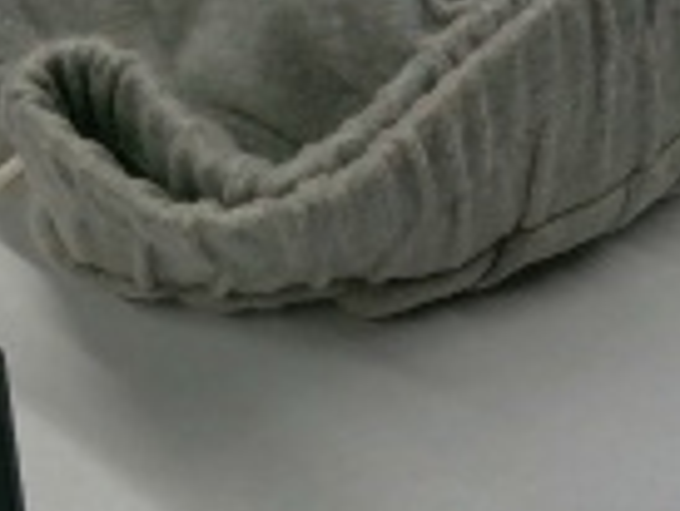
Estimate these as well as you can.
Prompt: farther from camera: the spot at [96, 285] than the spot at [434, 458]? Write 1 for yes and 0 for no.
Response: 1

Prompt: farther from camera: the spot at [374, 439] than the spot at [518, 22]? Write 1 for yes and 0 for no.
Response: 1

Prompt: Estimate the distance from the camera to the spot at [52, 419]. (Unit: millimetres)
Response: 162

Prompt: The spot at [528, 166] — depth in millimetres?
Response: 146

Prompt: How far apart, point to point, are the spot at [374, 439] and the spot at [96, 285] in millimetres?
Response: 53

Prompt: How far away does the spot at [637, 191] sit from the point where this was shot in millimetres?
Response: 163

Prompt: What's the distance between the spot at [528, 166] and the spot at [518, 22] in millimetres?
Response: 23

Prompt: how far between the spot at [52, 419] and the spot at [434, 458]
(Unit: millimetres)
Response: 57

